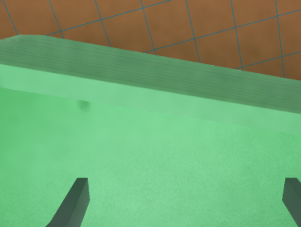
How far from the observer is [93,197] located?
158mm

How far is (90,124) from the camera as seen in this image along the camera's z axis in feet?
0.455

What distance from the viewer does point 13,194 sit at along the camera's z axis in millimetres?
158

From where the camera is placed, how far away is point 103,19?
119 millimetres

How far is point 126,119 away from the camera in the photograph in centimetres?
13.8

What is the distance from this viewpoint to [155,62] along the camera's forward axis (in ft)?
0.368

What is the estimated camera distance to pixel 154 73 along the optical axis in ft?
0.311

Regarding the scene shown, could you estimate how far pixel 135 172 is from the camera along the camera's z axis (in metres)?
0.151
